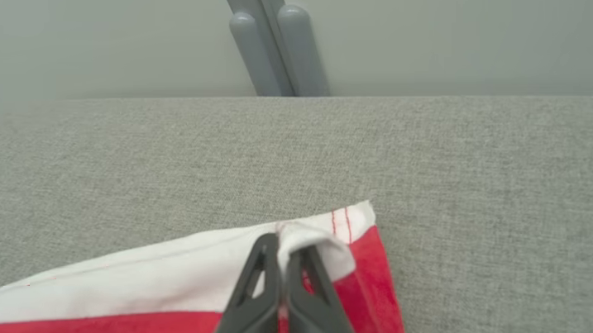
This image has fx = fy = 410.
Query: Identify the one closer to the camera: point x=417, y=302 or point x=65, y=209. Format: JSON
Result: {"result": "point x=417, y=302"}
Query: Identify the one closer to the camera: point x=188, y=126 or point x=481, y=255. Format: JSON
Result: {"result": "point x=481, y=255"}
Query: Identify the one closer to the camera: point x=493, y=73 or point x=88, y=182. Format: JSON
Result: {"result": "point x=88, y=182"}
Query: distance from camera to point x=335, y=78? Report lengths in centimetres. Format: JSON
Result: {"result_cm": 58.4}
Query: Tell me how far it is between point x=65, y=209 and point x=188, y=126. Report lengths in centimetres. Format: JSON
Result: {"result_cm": 7.8}
